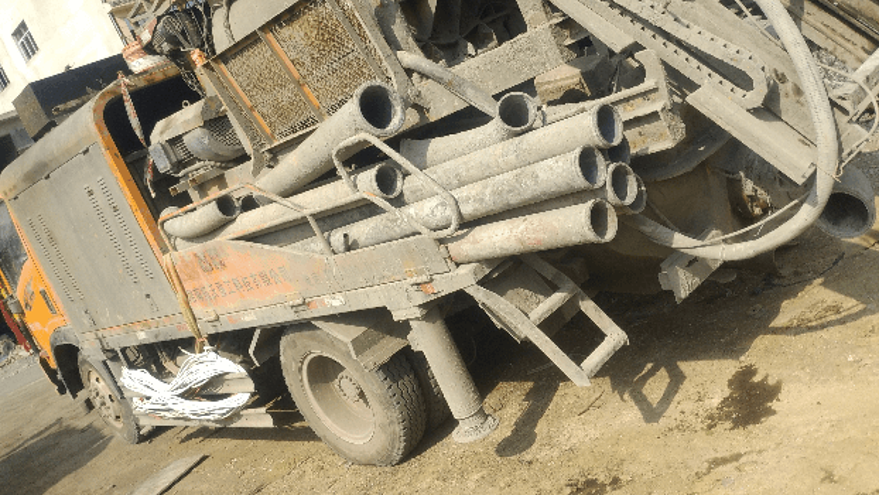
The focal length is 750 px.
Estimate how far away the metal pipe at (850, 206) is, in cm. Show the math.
Opposite edges: (862, 171), (832, 236)
Actual span ≈ 35.5 cm
Apparent span = √((862 - 832)² + (236 - 171)²) = 72 px
Depth = focal length × actual span / apparent span = 750 × 35.5 / 72 = 369.8 cm
